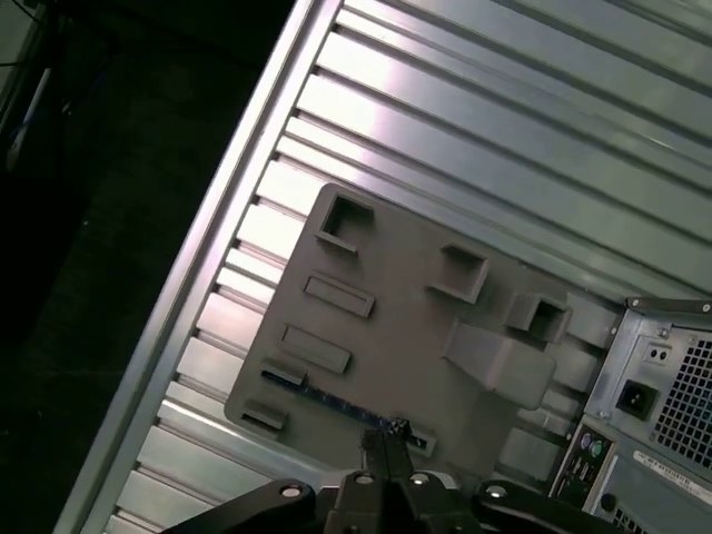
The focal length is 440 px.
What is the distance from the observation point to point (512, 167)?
1.197 ft

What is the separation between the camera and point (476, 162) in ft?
1.198

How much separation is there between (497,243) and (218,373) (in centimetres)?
25.3

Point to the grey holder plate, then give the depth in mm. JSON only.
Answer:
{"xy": [401, 323], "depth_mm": 354}

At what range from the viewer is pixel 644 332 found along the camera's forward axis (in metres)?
0.341

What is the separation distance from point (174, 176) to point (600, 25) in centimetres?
104.4

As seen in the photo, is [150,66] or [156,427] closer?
[156,427]

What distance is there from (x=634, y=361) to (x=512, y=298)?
0.340ft

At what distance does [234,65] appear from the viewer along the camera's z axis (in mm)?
1162

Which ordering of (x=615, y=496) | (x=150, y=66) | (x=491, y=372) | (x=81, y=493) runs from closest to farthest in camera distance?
(x=491, y=372) < (x=615, y=496) < (x=81, y=493) < (x=150, y=66)

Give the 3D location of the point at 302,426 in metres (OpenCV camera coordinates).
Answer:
(-0.042, 0.122, 0.351)

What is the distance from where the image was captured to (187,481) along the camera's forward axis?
356 millimetres

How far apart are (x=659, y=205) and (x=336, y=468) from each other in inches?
13.49

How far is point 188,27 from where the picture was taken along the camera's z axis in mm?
1166

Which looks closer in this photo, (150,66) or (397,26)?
(397,26)

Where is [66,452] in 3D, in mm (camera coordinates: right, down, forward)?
(-750, 467, 1134)

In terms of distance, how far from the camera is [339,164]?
0.366m

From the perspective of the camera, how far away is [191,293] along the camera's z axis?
1.188 ft
